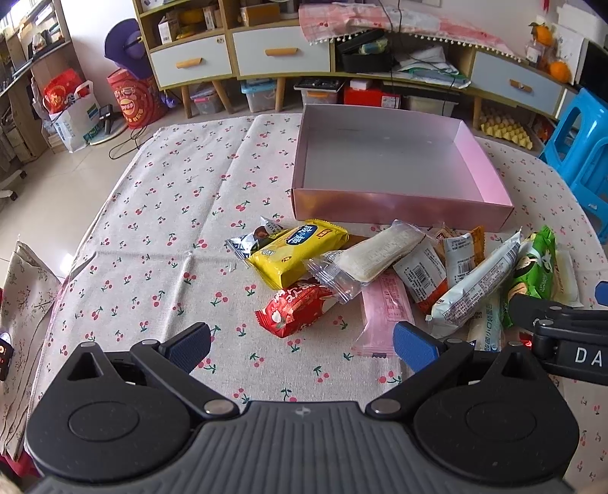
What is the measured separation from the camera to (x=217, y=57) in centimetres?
87.1

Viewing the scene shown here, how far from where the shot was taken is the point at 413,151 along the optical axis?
14.57 inches

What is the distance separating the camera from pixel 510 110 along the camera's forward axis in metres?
0.996

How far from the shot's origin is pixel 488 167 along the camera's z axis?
0.294 m

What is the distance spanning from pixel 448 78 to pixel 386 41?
0.879ft

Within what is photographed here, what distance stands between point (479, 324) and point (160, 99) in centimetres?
152.2

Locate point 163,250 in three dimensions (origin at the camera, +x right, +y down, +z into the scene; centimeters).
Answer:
(-15.7, -0.9, 29.4)

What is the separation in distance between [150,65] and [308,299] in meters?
1.355

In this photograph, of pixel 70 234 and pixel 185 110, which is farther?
pixel 185 110

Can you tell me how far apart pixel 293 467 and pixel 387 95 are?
1165 millimetres

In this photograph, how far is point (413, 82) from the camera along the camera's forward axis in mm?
846

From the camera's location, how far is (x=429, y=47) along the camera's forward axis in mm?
776

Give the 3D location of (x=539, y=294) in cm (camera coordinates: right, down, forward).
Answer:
(21.1, 3.2, 18.4)

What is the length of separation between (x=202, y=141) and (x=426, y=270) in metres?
0.388

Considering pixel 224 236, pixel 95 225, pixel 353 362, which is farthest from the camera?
pixel 95 225

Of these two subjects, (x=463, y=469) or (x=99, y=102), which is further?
(x=99, y=102)

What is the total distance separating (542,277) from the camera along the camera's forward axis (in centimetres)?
19.2

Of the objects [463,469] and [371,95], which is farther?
[371,95]

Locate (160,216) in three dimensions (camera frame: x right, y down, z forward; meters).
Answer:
(-0.179, -0.053, 0.326)

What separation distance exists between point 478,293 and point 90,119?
1.862m

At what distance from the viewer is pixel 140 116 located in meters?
1.140

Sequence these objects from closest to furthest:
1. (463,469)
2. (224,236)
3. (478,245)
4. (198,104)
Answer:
(463,469) < (478,245) < (224,236) < (198,104)

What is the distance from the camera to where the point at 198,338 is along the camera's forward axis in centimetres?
12.5
